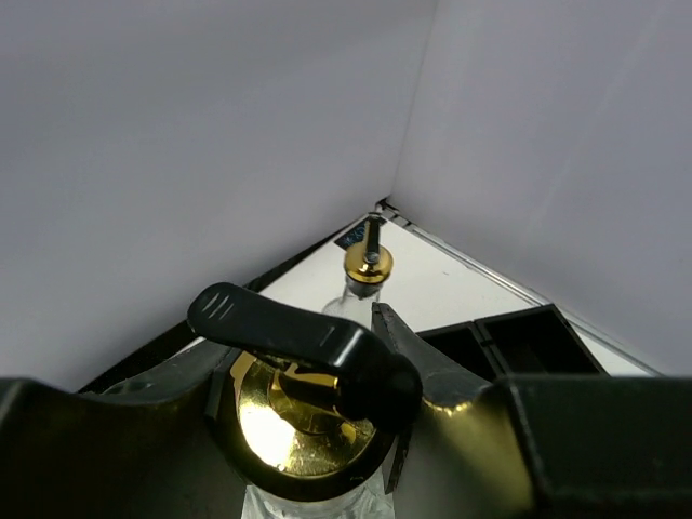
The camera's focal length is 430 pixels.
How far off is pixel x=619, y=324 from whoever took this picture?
64.7 cm
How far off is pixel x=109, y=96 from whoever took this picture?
33.3 cm
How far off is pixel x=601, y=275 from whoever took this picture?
62.4 cm
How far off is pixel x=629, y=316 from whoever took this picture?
63.0 cm
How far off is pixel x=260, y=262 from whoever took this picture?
62.7 cm
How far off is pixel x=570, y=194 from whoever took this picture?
59.1 cm
